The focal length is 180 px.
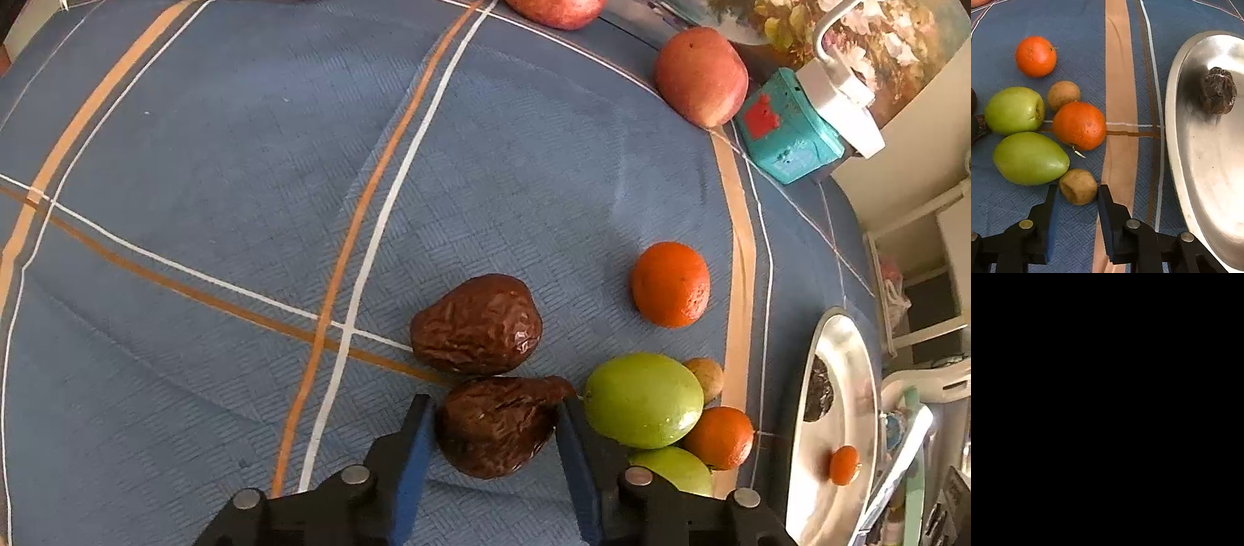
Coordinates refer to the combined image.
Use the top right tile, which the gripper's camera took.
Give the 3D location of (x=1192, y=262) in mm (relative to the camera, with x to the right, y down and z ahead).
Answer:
(36, 48, 53)

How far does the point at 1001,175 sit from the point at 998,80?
0.097 meters

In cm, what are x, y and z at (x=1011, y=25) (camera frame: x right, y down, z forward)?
(-11.5, -14.6, 17.7)

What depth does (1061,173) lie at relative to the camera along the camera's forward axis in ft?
0.370

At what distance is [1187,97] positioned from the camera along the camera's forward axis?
0.138m

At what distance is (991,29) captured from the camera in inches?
6.99

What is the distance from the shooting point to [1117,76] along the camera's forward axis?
0.500ft

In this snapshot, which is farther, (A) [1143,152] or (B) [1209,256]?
(A) [1143,152]

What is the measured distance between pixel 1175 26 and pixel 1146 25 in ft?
0.116

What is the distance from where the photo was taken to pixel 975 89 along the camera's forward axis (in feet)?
0.497

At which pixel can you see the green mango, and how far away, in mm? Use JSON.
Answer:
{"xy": [1030, 158], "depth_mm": 104}

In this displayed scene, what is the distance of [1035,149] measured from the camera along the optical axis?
0.346 feet

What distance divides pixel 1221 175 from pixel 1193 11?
210 millimetres

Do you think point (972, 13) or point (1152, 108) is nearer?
point (1152, 108)

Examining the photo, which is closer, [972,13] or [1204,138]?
[1204,138]

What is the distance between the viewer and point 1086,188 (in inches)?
4.50

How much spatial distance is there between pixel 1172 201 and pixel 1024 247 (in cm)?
10.6

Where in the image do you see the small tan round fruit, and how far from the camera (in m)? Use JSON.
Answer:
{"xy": [1079, 186], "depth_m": 0.113}

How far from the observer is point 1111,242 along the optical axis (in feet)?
0.230
